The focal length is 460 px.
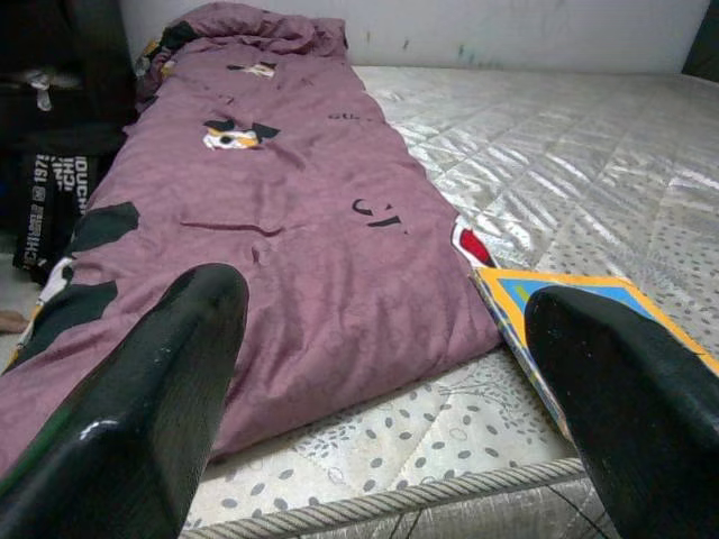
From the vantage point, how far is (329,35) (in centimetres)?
119.5

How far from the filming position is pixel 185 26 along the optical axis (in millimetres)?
1141

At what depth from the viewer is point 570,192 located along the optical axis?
62.8cm

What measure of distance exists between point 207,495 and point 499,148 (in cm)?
69.9

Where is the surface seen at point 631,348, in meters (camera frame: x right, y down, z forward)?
(0.041, 0.012, 0.069)

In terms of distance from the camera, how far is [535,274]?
418 mm

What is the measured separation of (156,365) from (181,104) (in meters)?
0.835

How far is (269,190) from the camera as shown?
0.520 metres

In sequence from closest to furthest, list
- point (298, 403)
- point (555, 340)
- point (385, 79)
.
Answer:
1. point (555, 340)
2. point (298, 403)
3. point (385, 79)

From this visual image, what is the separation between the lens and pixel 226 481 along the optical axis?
24.2 centimetres

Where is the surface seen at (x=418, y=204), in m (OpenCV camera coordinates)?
(0.061, -0.070, 0.494)

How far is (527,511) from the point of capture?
0.826 feet

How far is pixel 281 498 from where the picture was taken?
23.7 cm

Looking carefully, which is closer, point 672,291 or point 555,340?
point 555,340

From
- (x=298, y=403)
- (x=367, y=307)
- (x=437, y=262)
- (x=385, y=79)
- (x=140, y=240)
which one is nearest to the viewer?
(x=298, y=403)

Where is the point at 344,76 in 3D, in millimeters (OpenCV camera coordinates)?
(-42, -440, 1034)

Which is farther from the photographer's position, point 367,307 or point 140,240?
point 140,240

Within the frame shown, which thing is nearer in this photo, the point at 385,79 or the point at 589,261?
the point at 589,261

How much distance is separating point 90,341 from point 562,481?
0.306 metres

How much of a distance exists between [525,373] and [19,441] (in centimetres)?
30.4

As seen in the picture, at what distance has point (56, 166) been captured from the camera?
89.2cm

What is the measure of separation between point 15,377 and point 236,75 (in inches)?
33.60

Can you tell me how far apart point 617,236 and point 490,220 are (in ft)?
0.483
